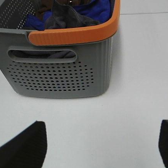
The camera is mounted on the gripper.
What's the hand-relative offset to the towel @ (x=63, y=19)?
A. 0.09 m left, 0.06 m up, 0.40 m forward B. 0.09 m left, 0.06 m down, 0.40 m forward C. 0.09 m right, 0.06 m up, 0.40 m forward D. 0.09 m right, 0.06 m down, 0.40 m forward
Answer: A
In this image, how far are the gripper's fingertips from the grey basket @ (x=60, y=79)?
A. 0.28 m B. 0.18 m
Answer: A
